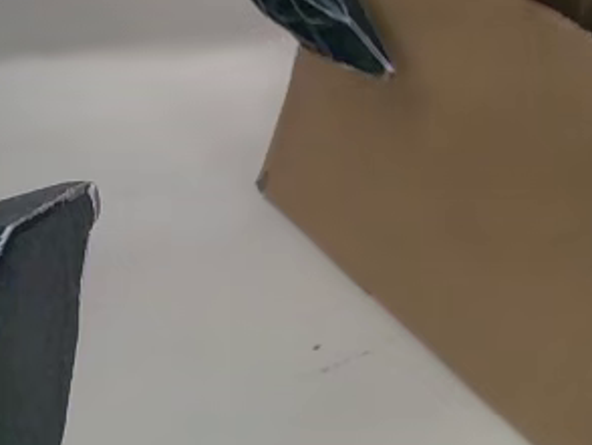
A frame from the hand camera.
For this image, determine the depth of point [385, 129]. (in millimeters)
I'd say 255 mm.
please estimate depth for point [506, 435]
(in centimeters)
Roughly 28.8 cm.
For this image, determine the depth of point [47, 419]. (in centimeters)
Somewhere near 8.3 cm.
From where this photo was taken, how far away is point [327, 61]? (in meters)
0.257 m, roughly.
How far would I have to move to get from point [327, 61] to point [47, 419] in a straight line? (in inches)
Approximately 7.6 in.
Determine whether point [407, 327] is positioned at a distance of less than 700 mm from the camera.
yes
